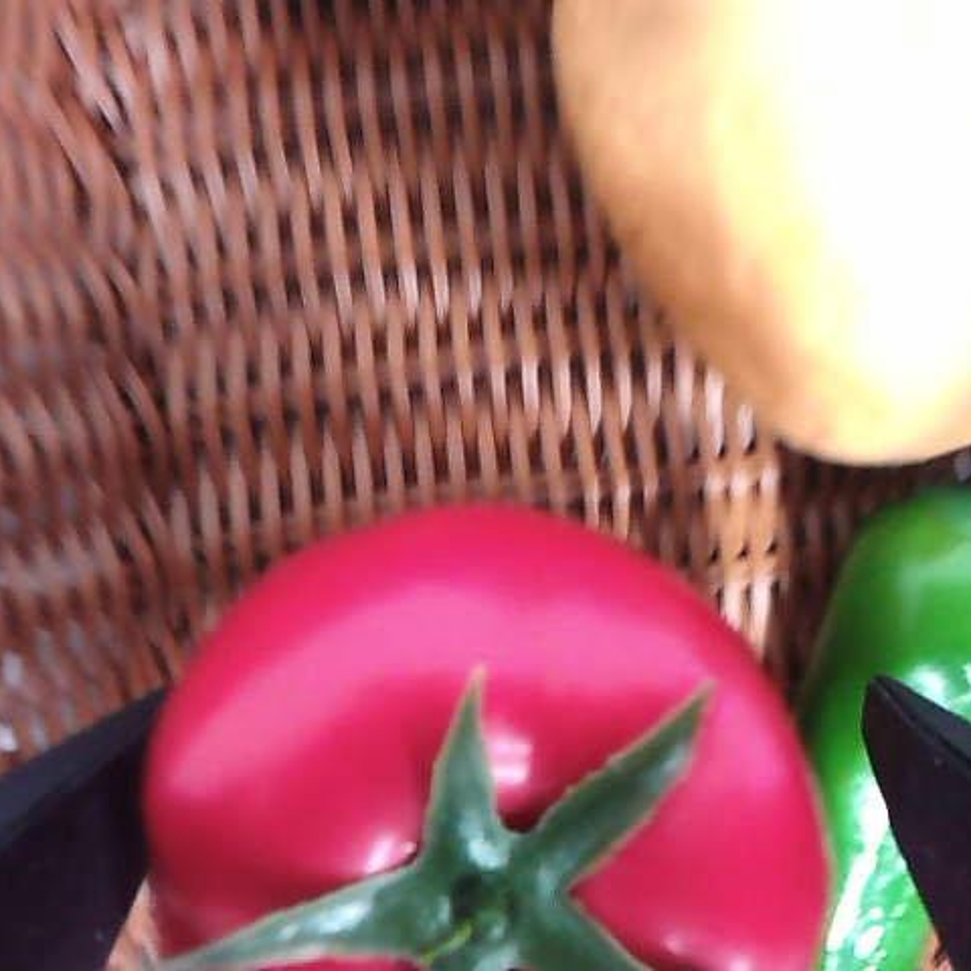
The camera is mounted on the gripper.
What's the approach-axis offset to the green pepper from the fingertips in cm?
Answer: 1.2 centimeters.
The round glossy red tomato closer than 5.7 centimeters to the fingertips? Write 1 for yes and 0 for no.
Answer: 1
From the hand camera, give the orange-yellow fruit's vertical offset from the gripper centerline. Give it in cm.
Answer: Up: 6.4 centimeters.
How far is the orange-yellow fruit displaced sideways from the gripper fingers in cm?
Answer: Right: 3.6 centimeters.
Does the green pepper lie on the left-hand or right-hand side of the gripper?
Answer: Right.
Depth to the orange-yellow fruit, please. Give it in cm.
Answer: 10.4 centimeters.
